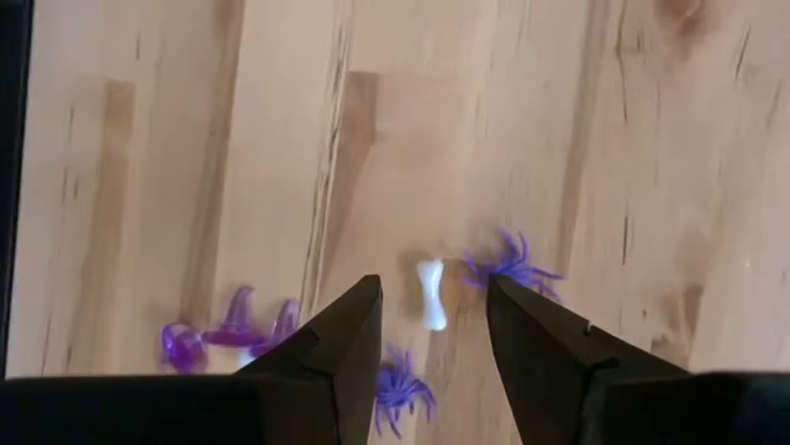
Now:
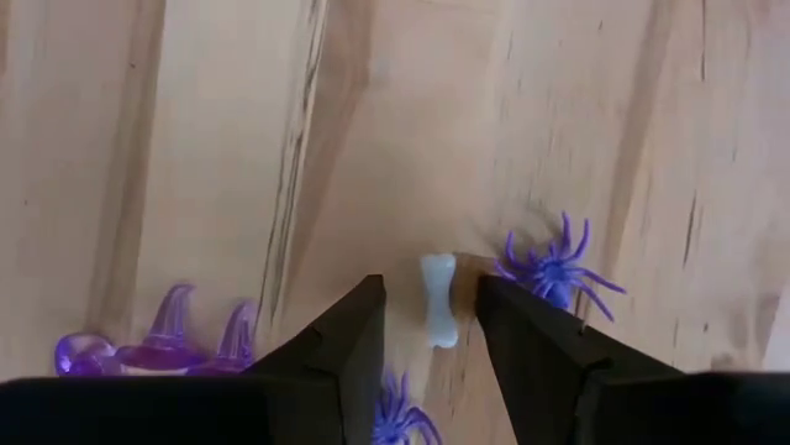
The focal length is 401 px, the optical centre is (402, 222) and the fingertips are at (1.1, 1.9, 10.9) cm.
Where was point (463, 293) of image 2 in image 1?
[449, 289]
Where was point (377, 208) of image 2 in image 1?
[384, 228]
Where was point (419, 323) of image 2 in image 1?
[417, 311]
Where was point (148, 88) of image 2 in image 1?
[223, 149]
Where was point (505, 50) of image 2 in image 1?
[475, 107]
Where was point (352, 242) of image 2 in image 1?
[366, 253]
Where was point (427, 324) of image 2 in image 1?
[424, 312]
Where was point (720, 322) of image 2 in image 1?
[656, 309]
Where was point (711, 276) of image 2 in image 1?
[645, 272]
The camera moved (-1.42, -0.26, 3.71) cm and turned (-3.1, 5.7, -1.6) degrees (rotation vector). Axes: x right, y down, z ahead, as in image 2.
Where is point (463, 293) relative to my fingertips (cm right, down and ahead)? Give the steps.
Match in image 1: (449, 289)
Lens distortion: small
With the camera's turn undone = (449, 289) rotated by (3.1, -5.7, 1.6) degrees = (407, 267)
Shift in x = 407 - 463 = -56 px
Pixels from centre = 407 - 402 = 5 px
Depth = (focal length * move right - pixels from centre * move ahead) / shift = (401 * (-1.42) - 5 * 3.71) / (-56) = (-569.42 - 18.55) / (-56) = -587.97 / (-56) = 10.5 cm
Right of the camera = (x - centre x) * depth / focal length = (463 - 402) * 10.5 / 401 = 1.6 cm
Down from the camera = (y - centre y) * depth / focal length = (293 - 222) * 10.5 / 401 = 1.9 cm
From the fingertips = (right, down, depth) - fingertips = (1.6, 1.9, 10.5) - (1.1, 1.9, 10.9) = (0.5, 0.0, -0.4) cm
Between the fingers? yes
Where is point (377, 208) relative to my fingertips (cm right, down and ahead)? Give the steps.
Match in image 1: (384, 228)
Lens distortion: small
With the camera's turn undone = (384, 228) rotated by (3.1, -5.7, 1.6) degrees = (344, 205)
Shift in x = 344 - 377 = -33 px
Pixels from centre = 344 - 402 = -58 px
Depth = (focal length * move right - pixels from centre * move ahead) / shift = (401 * (-1.42) - (-58) * 3.71) / (-33) = (-569.42 - (-215.18)) / (-33) = -354.24 / (-33) = 10.7 cm
Right of the camera = (x - centre x) * depth / focal length = (377 - 402) * 10.7 / 401 = -0.7 cm
Down from the camera = (y - centre y) * depth / focal length = (208 - 222) * 10.7 / 401 = -0.4 cm
From the fingertips = (right, down, depth) - fingertips = (-0.7, -0.4, 10.7) - (1.1, 1.9, 10.9) = (-1.8, -2.3, -0.2) cm
Between the fingers? no
